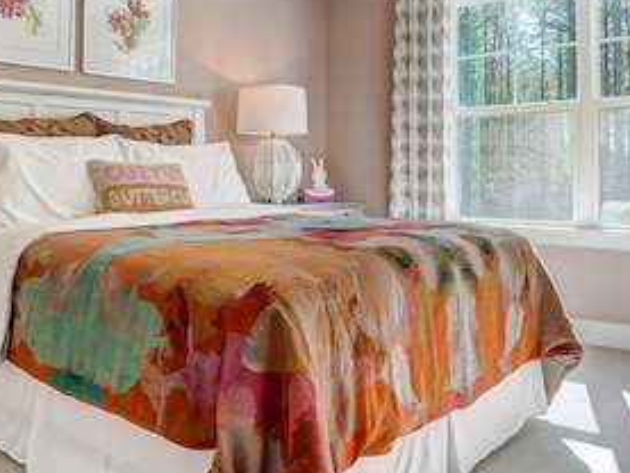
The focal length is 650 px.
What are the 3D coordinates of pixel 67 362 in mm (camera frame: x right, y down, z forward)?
(-708, 354, 1924)

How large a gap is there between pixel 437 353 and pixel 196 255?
0.74m

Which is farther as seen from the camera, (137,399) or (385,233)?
(385,233)

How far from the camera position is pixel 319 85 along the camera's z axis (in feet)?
15.7

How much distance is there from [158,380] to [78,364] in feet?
1.26

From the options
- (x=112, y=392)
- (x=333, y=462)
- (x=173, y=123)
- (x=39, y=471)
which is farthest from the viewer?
(x=173, y=123)

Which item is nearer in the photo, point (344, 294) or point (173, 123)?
point (344, 294)

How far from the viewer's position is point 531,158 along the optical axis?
13.2 ft

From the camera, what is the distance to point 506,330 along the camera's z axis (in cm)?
227

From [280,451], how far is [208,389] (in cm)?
24

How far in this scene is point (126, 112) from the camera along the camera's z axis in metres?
3.50

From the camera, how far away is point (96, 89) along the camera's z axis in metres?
3.36

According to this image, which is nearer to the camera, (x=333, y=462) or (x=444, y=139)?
(x=333, y=462)

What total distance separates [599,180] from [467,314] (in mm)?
2144

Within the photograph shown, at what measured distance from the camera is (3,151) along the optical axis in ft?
8.58

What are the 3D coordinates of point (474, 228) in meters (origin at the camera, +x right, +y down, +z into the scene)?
(0.59, -0.04, 2.40)

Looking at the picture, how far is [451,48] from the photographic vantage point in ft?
13.6

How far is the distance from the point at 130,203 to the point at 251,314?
5.03 feet

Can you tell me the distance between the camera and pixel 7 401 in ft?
7.50

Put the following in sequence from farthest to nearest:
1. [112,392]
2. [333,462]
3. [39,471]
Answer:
[39,471] → [112,392] → [333,462]

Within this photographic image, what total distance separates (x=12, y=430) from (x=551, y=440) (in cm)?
188

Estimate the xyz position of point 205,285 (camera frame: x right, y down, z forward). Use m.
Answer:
(-0.25, 0.11, 1.55)

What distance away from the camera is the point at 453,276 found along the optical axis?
6.64 feet
